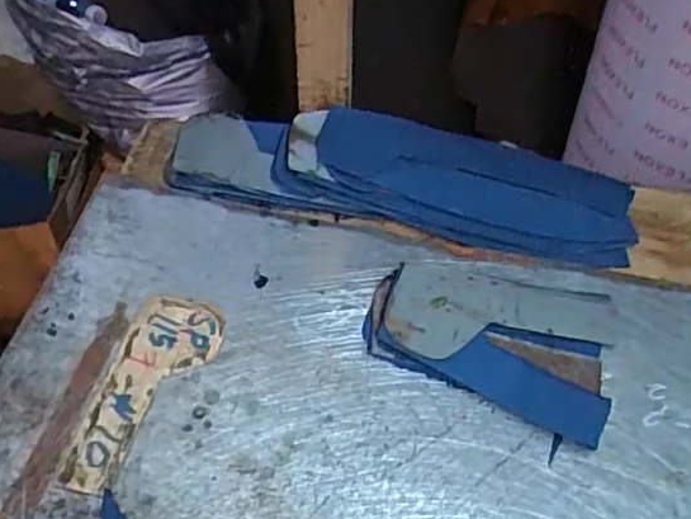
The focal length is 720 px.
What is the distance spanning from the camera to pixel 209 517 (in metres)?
0.382

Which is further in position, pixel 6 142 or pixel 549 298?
pixel 6 142

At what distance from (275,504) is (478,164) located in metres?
0.257

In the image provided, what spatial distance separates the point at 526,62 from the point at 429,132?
35.06 inches

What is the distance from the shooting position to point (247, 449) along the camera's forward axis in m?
0.404

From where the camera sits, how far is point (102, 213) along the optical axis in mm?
493

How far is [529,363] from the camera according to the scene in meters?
0.431

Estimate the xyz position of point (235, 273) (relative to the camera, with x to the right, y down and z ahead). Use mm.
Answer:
(-72, 9, 473)

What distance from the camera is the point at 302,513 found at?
38.3 centimetres

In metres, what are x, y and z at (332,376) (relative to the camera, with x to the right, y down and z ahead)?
(-0.008, 0.070, 0.432)

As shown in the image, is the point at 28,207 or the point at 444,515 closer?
the point at 444,515

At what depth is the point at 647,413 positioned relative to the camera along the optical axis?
41.9 centimetres

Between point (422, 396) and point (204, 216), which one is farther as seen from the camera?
point (204, 216)

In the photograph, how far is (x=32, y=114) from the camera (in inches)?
56.94

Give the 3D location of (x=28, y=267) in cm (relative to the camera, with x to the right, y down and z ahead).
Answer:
(-55.0, 1.3, 125.5)

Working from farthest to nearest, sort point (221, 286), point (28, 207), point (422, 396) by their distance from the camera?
1. point (28, 207)
2. point (221, 286)
3. point (422, 396)

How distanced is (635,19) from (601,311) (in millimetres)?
402

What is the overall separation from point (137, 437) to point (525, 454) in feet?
0.712

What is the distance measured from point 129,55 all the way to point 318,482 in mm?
982

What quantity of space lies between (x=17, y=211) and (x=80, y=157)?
16.3cm

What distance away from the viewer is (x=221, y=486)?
1.285ft

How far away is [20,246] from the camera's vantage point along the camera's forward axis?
1.233m

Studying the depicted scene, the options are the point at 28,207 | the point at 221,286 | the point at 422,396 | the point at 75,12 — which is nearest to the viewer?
the point at 422,396
